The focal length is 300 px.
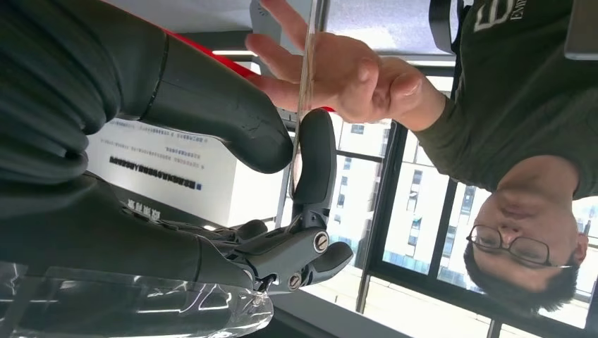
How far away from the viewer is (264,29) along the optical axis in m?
1.33

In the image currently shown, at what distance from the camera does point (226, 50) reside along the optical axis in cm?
296.4
